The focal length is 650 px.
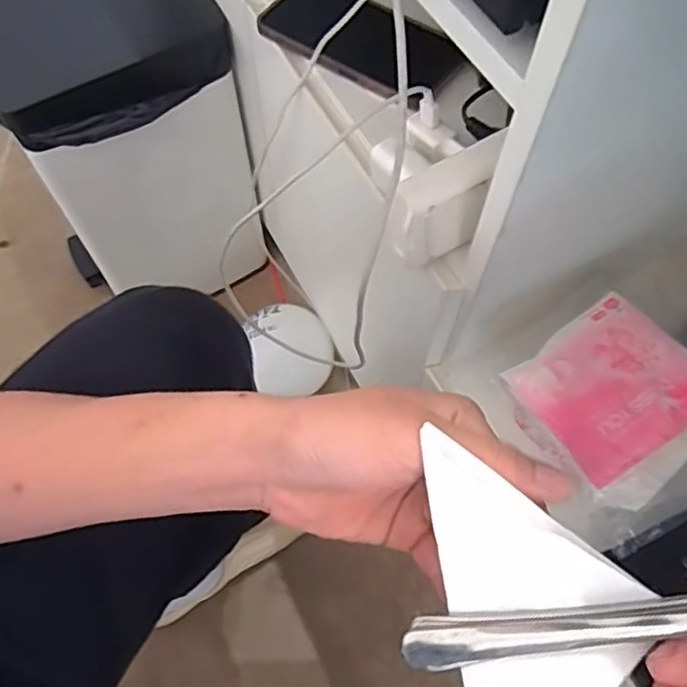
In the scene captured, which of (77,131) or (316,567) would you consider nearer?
(77,131)

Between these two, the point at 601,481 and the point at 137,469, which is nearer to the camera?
the point at 137,469

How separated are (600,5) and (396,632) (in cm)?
70.8

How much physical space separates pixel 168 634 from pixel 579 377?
59.6 centimetres

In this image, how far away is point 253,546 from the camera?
76.6 centimetres

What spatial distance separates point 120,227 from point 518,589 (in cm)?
90.7

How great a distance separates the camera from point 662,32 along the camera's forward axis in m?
0.304

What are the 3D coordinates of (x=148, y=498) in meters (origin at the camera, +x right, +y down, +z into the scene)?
(-0.095, 0.075, 0.315)

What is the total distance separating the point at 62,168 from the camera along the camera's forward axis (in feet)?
2.955

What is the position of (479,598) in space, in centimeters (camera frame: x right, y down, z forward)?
(5.4, 10.1, 26.0)

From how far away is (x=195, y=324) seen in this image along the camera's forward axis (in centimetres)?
43.4

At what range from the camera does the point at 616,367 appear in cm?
46.8

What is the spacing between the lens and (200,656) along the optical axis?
77.7 centimetres

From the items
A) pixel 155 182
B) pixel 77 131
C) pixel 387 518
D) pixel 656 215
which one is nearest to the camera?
pixel 387 518

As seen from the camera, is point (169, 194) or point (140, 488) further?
point (169, 194)

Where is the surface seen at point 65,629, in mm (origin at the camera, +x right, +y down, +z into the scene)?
(-182, 187, 422)

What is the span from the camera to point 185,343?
43.6cm

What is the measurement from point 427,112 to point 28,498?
1.140 ft

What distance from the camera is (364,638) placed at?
0.785m

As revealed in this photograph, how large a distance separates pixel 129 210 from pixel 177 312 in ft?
2.087

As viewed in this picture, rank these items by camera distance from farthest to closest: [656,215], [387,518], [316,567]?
[316,567], [656,215], [387,518]

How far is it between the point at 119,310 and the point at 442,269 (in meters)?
0.217

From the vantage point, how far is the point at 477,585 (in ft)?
0.852
